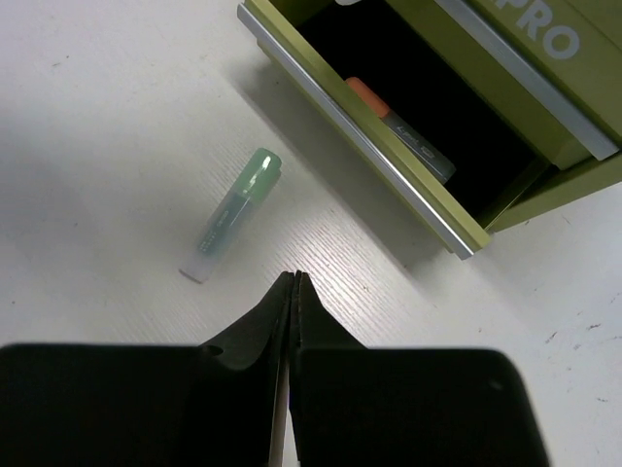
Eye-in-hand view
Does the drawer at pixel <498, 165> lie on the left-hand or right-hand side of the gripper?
Right

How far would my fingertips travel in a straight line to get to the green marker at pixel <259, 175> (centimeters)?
17.3cm

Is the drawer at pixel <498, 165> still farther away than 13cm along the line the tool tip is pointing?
Yes

